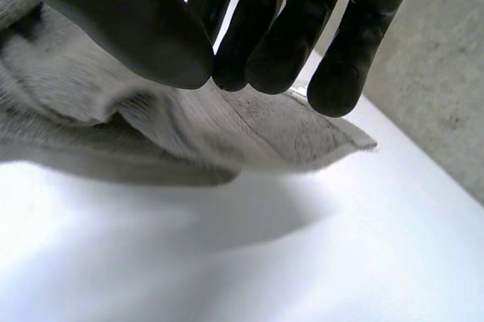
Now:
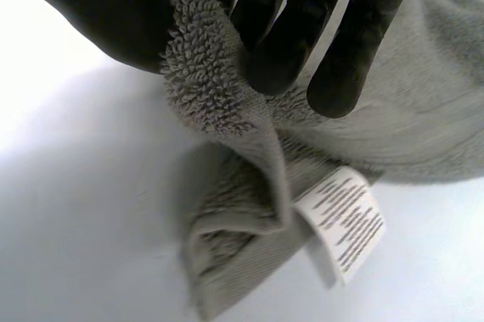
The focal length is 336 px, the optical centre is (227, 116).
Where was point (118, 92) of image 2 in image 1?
[96, 272]
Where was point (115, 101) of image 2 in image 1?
[93, 281]
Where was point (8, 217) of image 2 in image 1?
out of view
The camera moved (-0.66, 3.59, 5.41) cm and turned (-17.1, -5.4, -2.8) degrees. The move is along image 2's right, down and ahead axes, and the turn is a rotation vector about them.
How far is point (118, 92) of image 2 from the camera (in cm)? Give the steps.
In image 1: (96, 272)
Lens distortion: small
With the camera's turn undone = (96, 272) rotated by (17.1, 5.4, 2.8) degrees = (136, 154)
Shift in y = 154 - 92 = 62 px
Pixels from centre = 154 - 116 = 38 px
Depth = (focal length * move down - pixels from centre * move ahead) / shift = (336 * 3.59 - 38 * 5.41) / 62 = (1206.24 - 205.58) / 62 = 1000.66 / 62 = 16.1 cm
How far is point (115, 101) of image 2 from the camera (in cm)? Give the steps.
In image 1: (93, 281)
Lens distortion: small
With the camera's turn undone = (93, 281) rotated by (17.1, 5.4, 2.8) degrees = (134, 161)
Shift in y = 161 - 101 = 60 px
Pixels from centre = 161 - 116 = 45 px
Depth = (focal length * move down - pixels from centre * move ahead) / shift = (336 * 3.59 - 45 * 5.41) / 60 = (1206.24 - 243.45) / 60 = 962.79 / 60 = 16.0 cm
